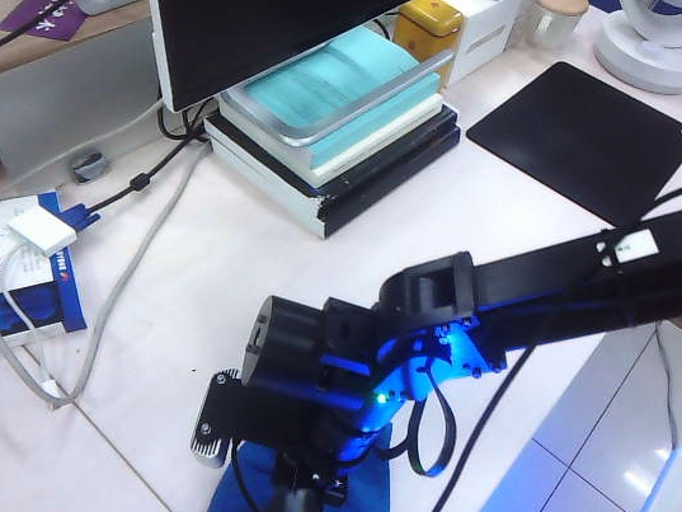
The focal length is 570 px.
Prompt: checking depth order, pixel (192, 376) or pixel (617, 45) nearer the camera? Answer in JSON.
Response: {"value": "pixel (192, 376)"}

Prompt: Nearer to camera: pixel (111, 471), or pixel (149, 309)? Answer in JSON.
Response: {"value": "pixel (111, 471)"}

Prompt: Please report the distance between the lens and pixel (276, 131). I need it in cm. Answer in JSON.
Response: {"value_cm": 67.7}

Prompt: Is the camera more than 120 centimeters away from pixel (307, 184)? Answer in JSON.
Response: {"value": false}

